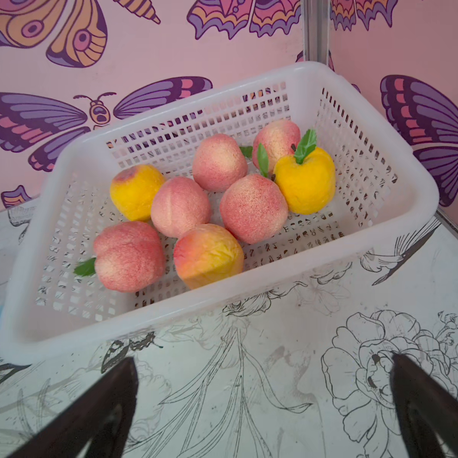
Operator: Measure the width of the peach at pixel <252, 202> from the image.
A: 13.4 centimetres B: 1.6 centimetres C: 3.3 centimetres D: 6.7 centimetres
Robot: D
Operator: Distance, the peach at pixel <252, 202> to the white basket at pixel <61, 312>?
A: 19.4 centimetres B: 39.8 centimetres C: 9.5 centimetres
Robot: A
